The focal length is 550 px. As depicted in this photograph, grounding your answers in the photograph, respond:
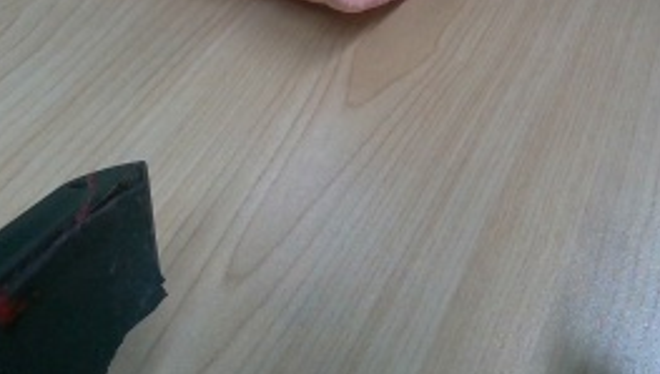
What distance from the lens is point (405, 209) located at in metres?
0.13

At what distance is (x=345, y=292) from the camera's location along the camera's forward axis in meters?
0.12

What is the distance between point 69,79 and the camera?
0.17 meters

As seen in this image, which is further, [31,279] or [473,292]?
[473,292]

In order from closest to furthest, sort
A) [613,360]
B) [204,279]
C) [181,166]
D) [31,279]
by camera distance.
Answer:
1. [31,279]
2. [613,360]
3. [204,279]
4. [181,166]

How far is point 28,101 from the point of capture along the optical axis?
0.17m

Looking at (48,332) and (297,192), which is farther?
(297,192)

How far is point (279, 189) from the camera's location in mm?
141

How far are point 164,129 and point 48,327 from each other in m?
0.10

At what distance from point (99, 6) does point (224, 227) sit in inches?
4.36

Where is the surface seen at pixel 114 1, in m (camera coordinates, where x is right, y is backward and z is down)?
(-0.077, -0.197, -0.067)

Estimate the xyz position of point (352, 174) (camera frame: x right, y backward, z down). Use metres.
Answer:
(0.006, -0.141, -0.003)

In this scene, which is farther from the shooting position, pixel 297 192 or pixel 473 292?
pixel 297 192

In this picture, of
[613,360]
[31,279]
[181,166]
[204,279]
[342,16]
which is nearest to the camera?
[31,279]

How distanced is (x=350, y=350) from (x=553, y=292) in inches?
1.80

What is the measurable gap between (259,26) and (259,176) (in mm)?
62

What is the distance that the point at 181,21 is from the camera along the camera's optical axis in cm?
18.6

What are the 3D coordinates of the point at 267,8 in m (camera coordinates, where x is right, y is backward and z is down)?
(-0.021, -0.185, -0.061)

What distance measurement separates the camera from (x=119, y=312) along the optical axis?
81 millimetres

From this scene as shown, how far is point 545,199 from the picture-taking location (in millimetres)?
130

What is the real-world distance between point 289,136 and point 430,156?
0.04m

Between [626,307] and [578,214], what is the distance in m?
0.02

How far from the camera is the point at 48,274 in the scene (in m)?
0.07
